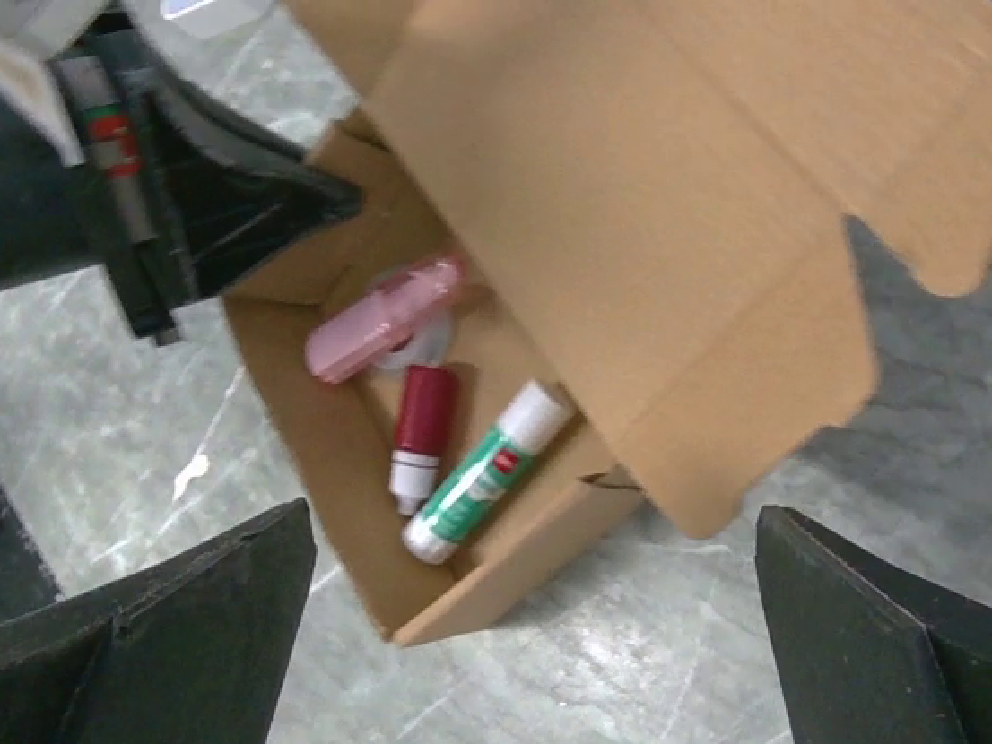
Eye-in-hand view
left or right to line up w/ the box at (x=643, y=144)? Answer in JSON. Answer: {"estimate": "right"}
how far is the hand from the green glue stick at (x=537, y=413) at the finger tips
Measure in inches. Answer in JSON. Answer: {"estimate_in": 5.1}
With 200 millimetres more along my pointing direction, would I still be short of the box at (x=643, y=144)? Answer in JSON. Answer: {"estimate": false}
